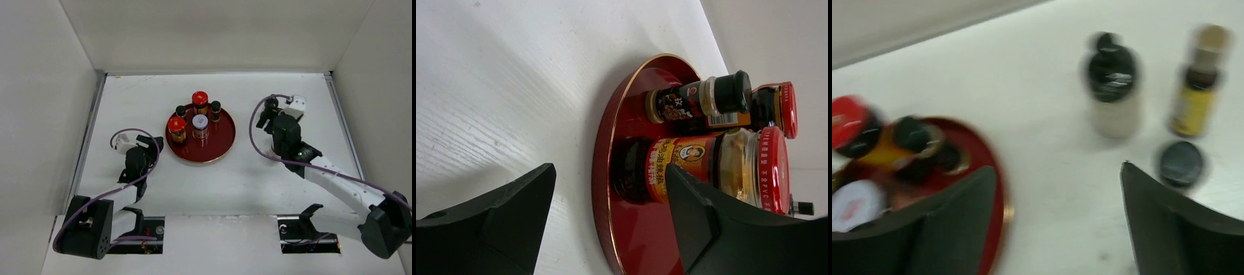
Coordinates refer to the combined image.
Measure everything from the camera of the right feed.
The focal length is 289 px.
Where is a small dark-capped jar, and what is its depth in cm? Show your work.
Pixel: (1182, 164)
Edges: (1158, 164), (1204, 164)
Apparent size = 1204 - 1158 = 46 px
Real size: about 3.6 cm
Depth = focal length * real size / apparent size = 289 * 3.6 / 46 = 22.6 cm
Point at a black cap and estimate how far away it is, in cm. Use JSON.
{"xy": [1113, 95], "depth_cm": 28.3}
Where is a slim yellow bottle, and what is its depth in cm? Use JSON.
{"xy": [1195, 81], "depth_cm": 25.8}
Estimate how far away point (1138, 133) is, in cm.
36.6
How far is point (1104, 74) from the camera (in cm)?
27.8
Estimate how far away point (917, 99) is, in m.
0.489
